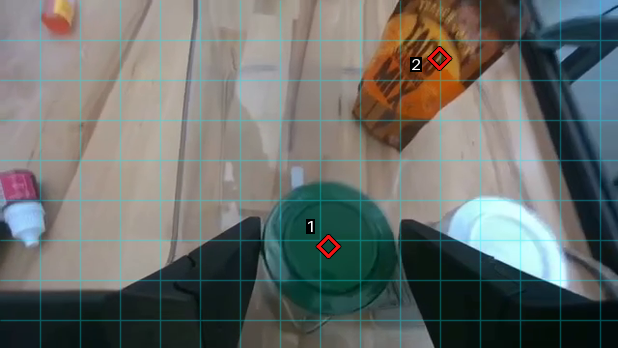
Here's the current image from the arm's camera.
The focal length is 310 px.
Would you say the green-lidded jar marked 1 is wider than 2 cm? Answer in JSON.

{"estimate": true}

